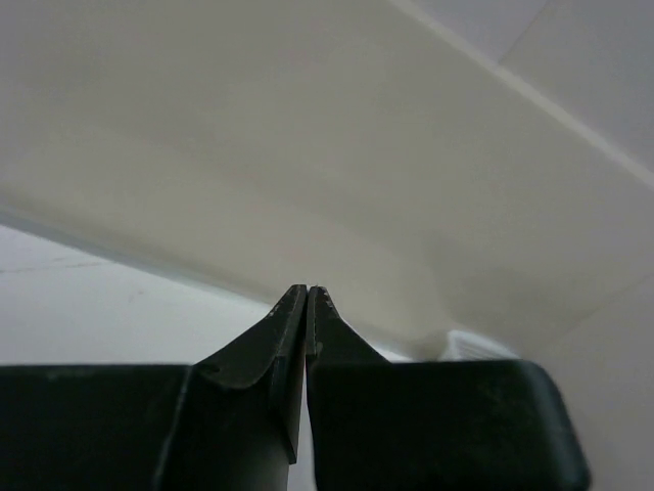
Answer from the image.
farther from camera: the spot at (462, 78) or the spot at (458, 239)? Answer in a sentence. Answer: The more distant is the spot at (458, 239).
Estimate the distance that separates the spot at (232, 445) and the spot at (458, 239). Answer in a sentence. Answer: I get 27.1 in.
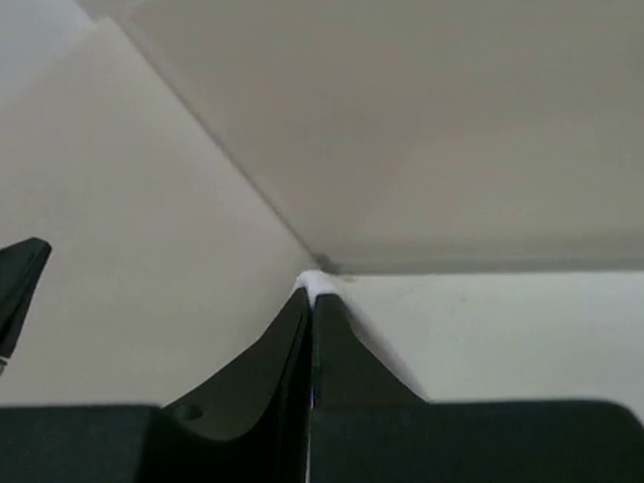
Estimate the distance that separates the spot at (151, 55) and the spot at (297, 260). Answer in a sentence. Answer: I get 17.9 in.
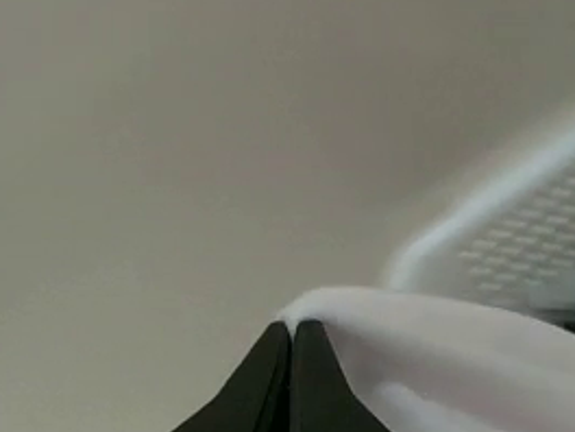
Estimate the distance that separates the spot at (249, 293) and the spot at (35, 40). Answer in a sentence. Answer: I get 7.4 in.
